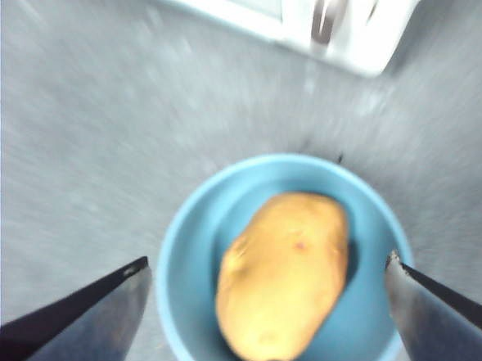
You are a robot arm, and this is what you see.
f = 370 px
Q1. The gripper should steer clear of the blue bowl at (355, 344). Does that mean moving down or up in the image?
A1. Up

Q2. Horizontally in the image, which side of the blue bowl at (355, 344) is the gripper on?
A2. Left

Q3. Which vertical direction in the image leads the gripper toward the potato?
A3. Down

